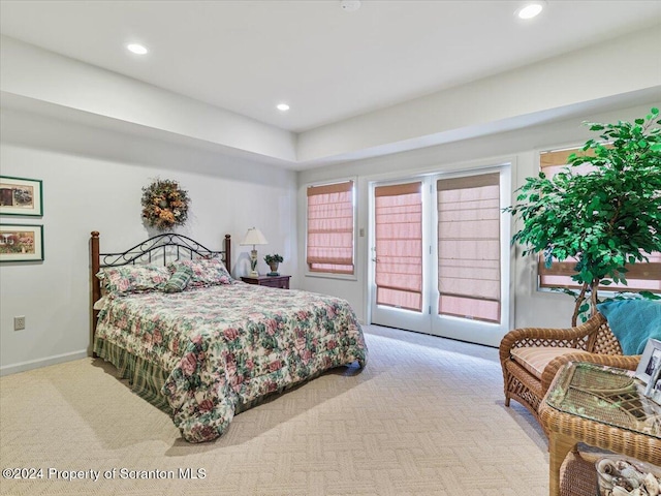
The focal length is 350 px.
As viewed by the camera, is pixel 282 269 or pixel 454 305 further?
pixel 282 269

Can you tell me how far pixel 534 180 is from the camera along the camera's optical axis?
9.32ft

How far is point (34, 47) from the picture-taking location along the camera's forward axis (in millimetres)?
2904

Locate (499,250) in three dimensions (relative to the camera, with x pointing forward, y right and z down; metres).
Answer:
(3.90, 1.88, 0.03)

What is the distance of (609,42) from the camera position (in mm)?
2791

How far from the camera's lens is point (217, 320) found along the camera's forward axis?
249 centimetres

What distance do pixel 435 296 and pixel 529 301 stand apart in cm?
108

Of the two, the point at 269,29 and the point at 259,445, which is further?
the point at 269,29

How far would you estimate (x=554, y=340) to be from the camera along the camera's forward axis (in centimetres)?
245

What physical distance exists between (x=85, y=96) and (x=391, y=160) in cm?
344

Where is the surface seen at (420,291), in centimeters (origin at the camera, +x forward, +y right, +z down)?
(456, 118, 57)

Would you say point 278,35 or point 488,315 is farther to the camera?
point 488,315

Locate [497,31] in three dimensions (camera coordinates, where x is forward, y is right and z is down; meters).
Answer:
(2.68, 1.27, -1.65)

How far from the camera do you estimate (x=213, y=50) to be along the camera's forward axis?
9.70 ft

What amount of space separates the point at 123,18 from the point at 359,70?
1.94 metres

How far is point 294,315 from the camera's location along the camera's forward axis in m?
2.85

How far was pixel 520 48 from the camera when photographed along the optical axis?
114 inches

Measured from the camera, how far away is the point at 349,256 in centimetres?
522

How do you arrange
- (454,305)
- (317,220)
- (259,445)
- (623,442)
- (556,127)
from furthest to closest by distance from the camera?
(317,220)
(454,305)
(556,127)
(259,445)
(623,442)

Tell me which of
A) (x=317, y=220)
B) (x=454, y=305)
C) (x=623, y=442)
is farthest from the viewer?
(x=317, y=220)

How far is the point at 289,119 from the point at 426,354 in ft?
11.0

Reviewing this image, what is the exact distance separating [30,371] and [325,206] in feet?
13.0

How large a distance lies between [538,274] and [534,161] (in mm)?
1157
